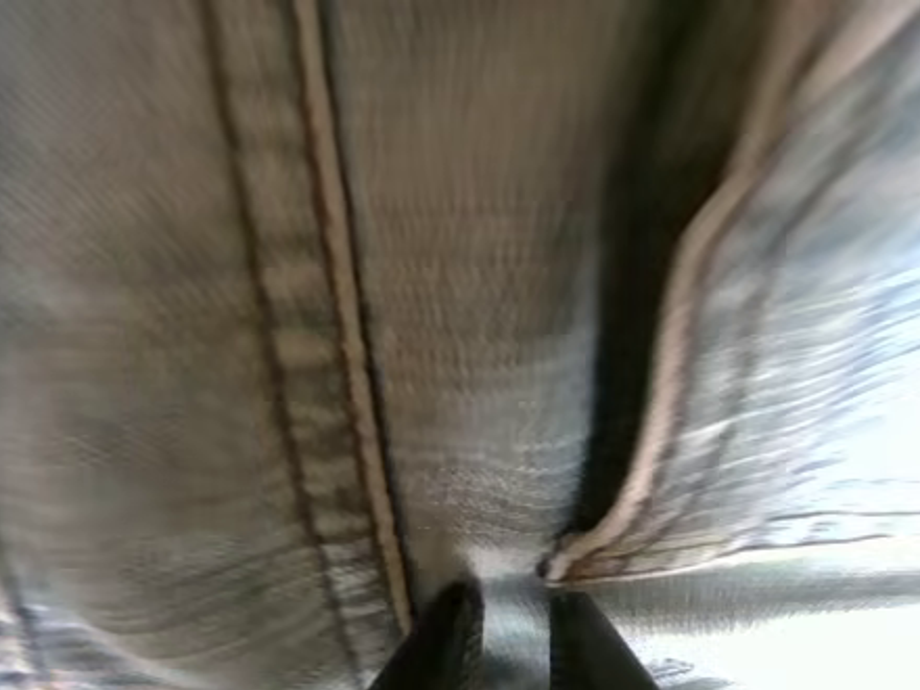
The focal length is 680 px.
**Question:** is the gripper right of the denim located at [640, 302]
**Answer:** no

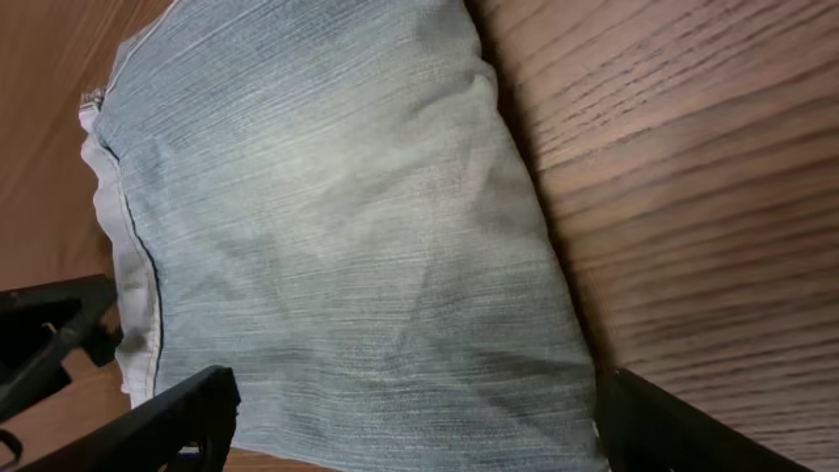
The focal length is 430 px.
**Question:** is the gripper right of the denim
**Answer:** yes

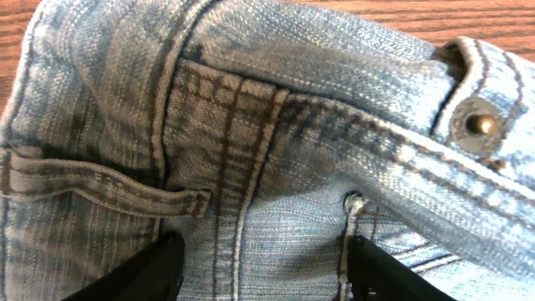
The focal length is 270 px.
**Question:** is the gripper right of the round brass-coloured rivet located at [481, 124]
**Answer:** no

